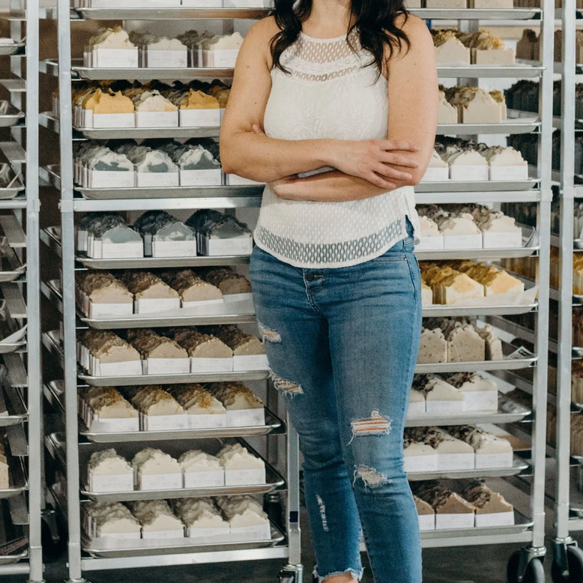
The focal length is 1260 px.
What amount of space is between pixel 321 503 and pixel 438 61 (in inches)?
57.7

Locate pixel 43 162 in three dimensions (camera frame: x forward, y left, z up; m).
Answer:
(5.04, 0.98, 0.51)

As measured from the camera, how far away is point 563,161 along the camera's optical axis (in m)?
4.13

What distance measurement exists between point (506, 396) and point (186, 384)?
3.83ft

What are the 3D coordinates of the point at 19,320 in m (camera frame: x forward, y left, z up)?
(4.13, 0.88, -0.09)

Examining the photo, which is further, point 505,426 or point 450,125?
point 505,426

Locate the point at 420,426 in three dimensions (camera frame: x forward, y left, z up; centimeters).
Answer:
(426, -44, -45)

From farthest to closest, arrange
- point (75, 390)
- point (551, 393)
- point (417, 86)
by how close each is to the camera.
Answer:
point (551, 393), point (75, 390), point (417, 86)

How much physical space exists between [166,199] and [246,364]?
595mm

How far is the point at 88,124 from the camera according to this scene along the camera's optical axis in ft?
12.5

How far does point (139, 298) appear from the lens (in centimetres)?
399

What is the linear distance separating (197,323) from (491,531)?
4.03ft

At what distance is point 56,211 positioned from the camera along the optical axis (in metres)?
4.89

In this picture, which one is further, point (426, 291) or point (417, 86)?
point (426, 291)

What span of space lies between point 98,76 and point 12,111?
14.6 inches

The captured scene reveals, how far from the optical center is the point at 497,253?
13.6 ft

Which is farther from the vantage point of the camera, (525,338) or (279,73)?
(525,338)

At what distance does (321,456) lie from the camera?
370cm

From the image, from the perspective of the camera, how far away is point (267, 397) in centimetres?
453

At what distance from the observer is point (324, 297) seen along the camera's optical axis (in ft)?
11.1

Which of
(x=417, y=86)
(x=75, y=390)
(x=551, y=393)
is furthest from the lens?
(x=551, y=393)

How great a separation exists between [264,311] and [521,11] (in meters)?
1.35

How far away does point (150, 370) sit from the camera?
158 inches
